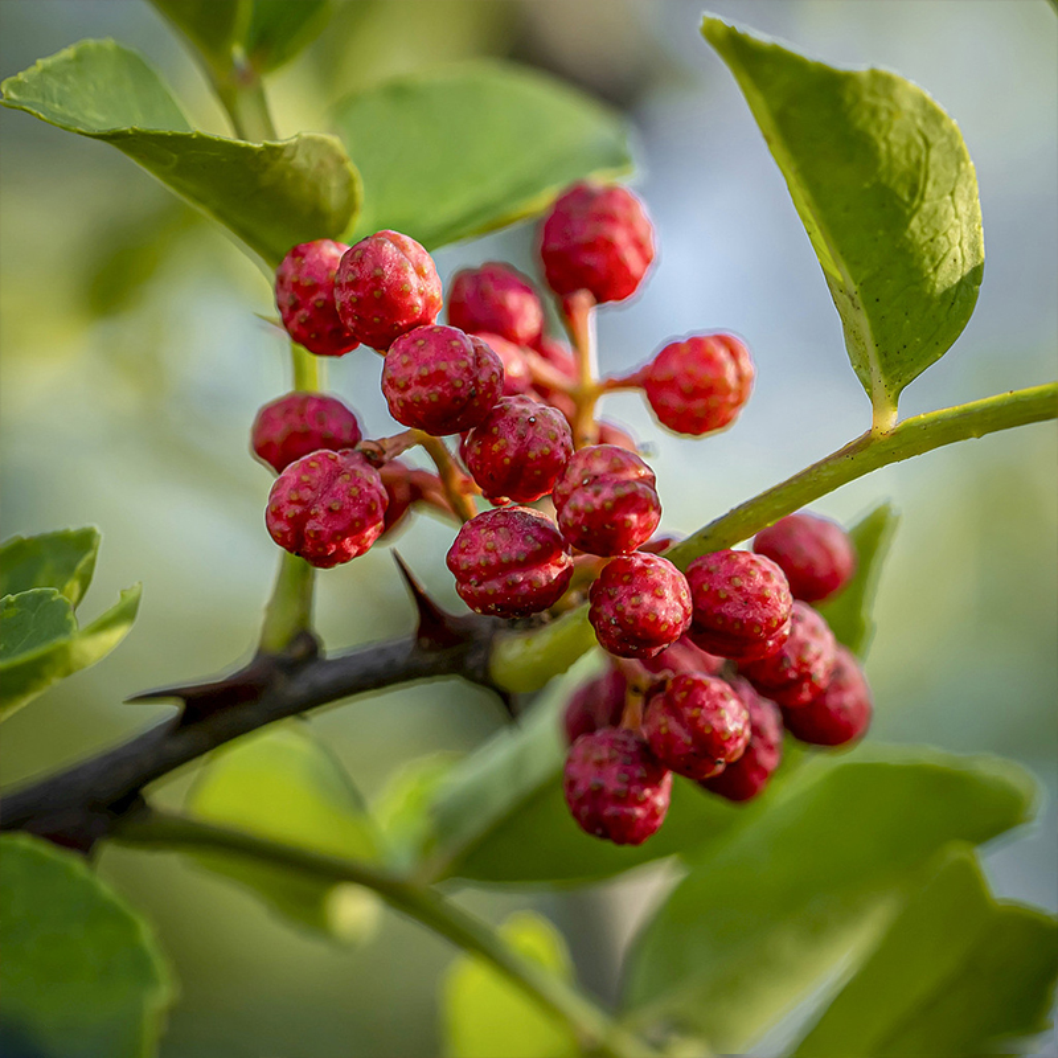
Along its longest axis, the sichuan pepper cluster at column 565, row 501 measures 28 mm.
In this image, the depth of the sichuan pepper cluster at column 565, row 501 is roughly 66 mm.
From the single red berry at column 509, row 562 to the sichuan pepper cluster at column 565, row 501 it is 3 mm.
